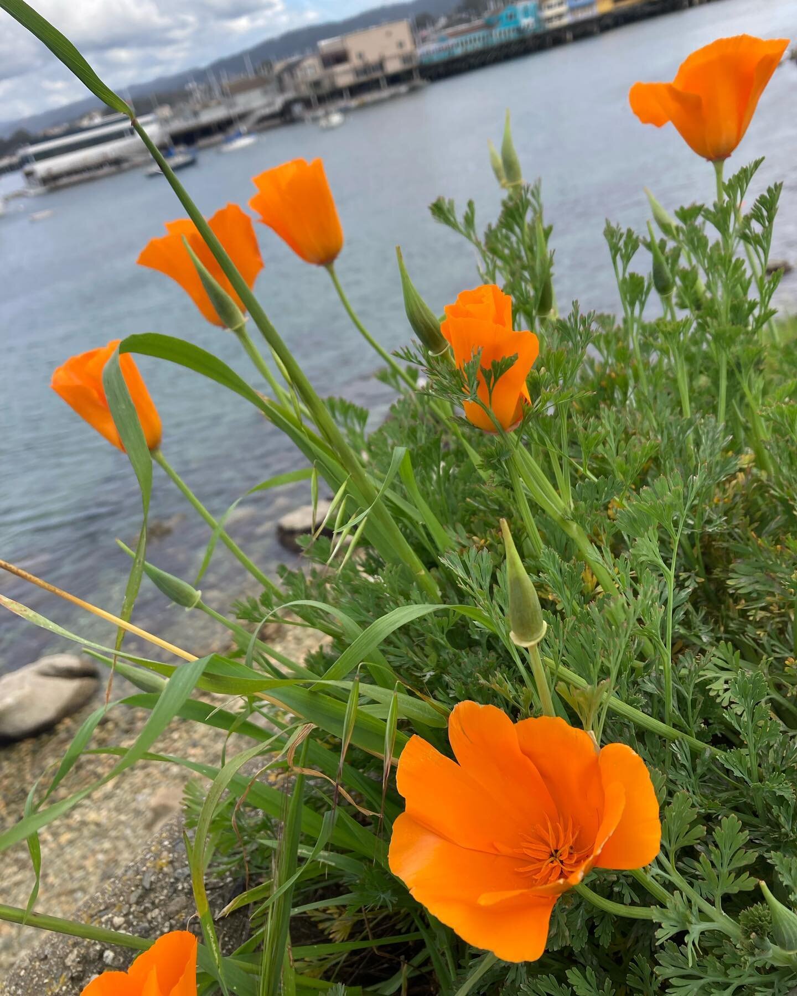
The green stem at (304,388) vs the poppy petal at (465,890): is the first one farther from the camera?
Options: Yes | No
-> Yes
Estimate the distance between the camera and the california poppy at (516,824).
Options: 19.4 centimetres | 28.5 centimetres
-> 28.5 centimetres
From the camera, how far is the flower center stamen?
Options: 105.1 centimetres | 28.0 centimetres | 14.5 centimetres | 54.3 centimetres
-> 28.0 centimetres
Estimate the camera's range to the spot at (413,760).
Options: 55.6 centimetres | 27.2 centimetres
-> 27.2 centimetres
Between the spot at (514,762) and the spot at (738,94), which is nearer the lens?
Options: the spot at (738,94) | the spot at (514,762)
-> the spot at (514,762)
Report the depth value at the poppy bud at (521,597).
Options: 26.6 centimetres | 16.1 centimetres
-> 26.6 centimetres
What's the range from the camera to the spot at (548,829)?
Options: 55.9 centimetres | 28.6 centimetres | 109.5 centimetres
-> 28.6 centimetres
